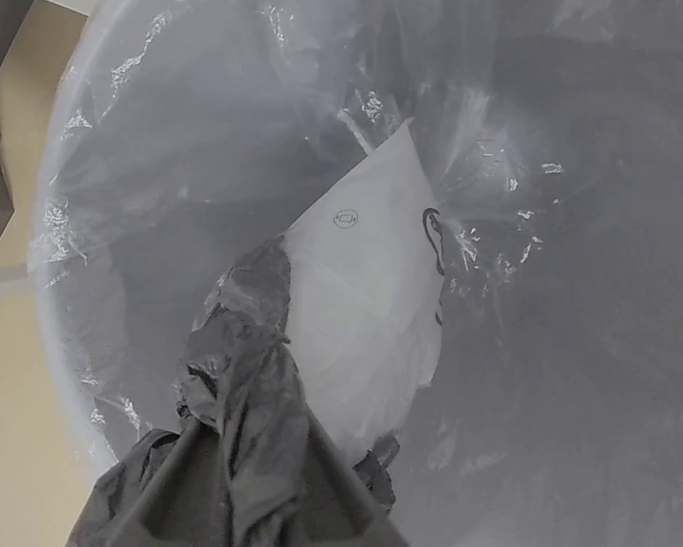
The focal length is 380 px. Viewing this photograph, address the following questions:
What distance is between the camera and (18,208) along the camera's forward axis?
18.85 inches

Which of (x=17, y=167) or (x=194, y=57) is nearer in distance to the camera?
(x=194, y=57)

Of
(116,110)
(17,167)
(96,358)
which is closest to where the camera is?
(116,110)

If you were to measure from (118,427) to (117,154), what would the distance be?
10.2 centimetres

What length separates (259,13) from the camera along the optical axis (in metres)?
0.101

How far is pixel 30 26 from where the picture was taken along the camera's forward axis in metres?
0.408

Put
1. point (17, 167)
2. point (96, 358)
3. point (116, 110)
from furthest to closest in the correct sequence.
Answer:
point (17, 167) > point (96, 358) > point (116, 110)

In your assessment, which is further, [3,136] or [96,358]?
[3,136]

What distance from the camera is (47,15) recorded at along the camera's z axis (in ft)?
1.283

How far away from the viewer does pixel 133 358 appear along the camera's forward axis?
0.439 feet

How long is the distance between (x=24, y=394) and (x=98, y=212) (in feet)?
2.471

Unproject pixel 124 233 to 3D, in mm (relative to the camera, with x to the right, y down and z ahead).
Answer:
(-82, -13, 127)

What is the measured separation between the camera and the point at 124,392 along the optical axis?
0.419 ft

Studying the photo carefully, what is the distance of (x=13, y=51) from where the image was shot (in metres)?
0.432

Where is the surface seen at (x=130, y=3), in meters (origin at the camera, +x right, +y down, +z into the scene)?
(-0.059, -0.078, 0.079)

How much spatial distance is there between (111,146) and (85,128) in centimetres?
1.2

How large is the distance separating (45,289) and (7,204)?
60.7cm

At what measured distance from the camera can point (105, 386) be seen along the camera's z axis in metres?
0.122

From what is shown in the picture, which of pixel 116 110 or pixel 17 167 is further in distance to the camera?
pixel 17 167

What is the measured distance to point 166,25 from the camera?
89mm

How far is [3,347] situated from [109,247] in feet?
2.517

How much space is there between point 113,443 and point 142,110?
122 mm

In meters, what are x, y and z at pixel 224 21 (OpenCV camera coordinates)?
(-0.034, -0.080, 0.098)
